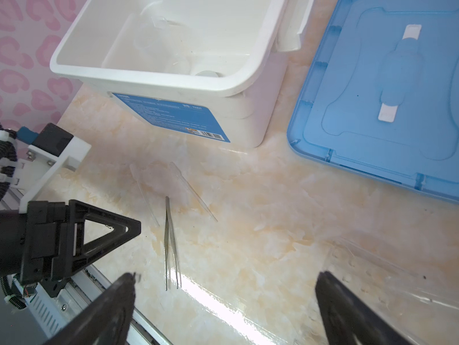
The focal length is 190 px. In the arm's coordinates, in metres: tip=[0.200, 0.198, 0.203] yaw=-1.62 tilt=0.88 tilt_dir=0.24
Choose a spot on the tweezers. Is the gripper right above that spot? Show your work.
Tweezers: at (169, 229)
Going straight down, the gripper lands at: (269, 262)
Error right in the picture ≈ -0.164 m
Error up in the picture ≈ 0.048 m
Picture right, in the arm's axes = (cos(yaw), sin(yaw)) = (cos(-1.62), sin(-1.62)) = (-0.049, -0.999)
Picture up, in the arm's axes = (-sin(yaw), cos(yaw)) = (0.999, -0.049)
Move = error right * picture right + error up * picture up = -0.164 * (-0.049, -0.999) + 0.048 * (0.999, -0.049) = (0.056, 0.161) m
New position = tip + move = (0.200, 0.198) + (0.056, 0.161) = (0.256, 0.359) m
Distance to move = sqrt(0.056^2 + 0.161^2) = 0.170 m
Lined up (within 0.02 m)? 0.170 >= 0.02, so no
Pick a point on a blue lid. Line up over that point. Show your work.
Blue lid: at (397, 116)
Going straight down, the gripper lands at: (269, 262)
Error right in the picture ≈ 0.193 m
Error up in the picture ≈ 0.175 m
Picture right, in the arm's axes = (cos(yaw), sin(yaw)) = (cos(-1.62), sin(-1.62)) = (-0.049, -0.999)
Picture up, in the arm's axes = (-sin(yaw), cos(yaw)) = (0.999, -0.049)
Move = error right * picture right + error up * picture up = 0.193 * (-0.049, -0.999) + 0.175 * (0.999, -0.049) = (0.165, -0.201) m
New position = tip + move = (0.200, 0.198) + (0.165, -0.201) = (0.365, -0.003) m
Distance to move = sqrt(0.165^2 + (-0.201)^2) = 0.260 m
Lined up before the move (within 0.02 m)? 0.260 >= 0.02, so no
